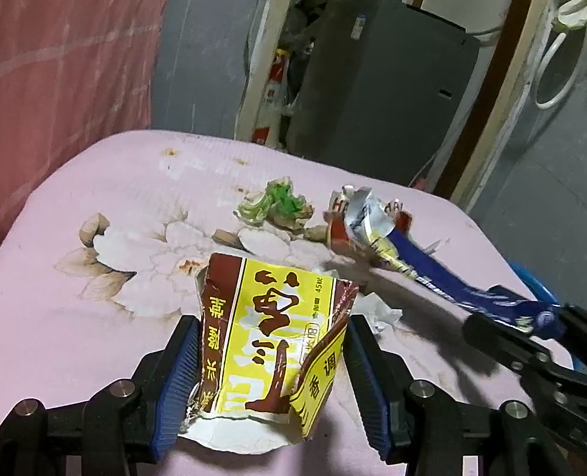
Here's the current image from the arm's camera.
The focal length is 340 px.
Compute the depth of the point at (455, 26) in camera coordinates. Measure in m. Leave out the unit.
0.973
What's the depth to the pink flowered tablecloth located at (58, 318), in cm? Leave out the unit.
12.9
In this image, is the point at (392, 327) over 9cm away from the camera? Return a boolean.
true
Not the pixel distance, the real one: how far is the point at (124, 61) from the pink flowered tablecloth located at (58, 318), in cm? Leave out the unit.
38.3
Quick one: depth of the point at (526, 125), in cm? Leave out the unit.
82.3
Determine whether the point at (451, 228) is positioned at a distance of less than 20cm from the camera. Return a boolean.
false
